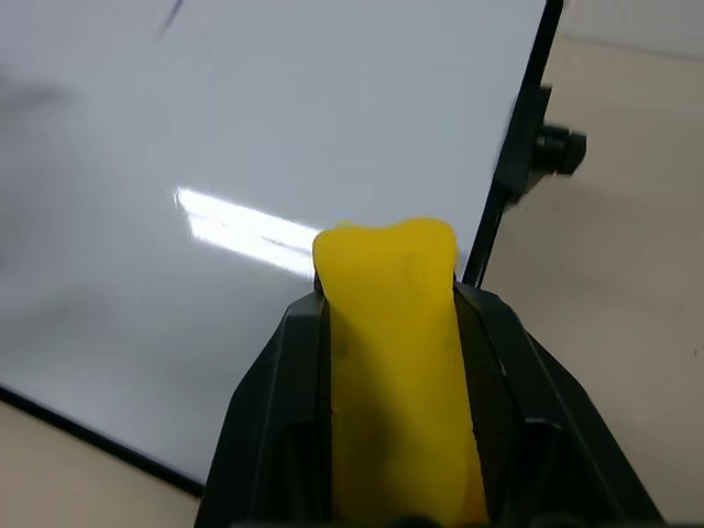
(1) How far is the eraser at <393, 363> from me, looking through this camera?
Solution: 3.6 inches
(2) Is the point at <326, 67> less than 9 inches away from where the picture was taken? Yes or no?
Solution: Yes
(3) Is it the point at <462, 149> or the point at <413, 389> that's closer to the camera?
Solution: The point at <413, 389>
(4) What is the distance between the camera and the point at <388, 111>?
Solution: 5.2 inches
(5) Give me the depth of the point at <454, 424>.
Solution: 3.4 inches
